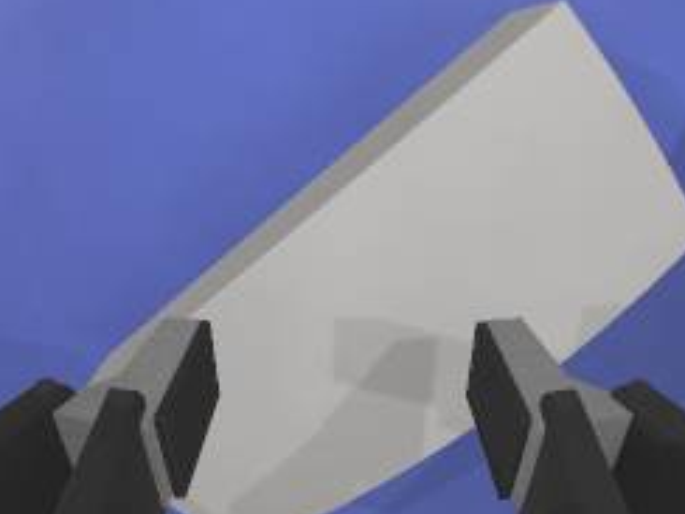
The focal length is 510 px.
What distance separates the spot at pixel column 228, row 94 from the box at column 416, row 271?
8.5 cm.
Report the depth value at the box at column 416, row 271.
13.5 cm.
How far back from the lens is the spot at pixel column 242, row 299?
13.7 cm.
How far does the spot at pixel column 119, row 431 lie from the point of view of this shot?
7.1 cm.
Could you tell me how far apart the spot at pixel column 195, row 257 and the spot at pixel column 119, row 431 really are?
11.5 cm.
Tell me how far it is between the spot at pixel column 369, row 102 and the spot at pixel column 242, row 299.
7.6 cm.
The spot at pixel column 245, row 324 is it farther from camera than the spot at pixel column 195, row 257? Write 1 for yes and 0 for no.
0
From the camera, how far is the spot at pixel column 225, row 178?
17.1 cm.
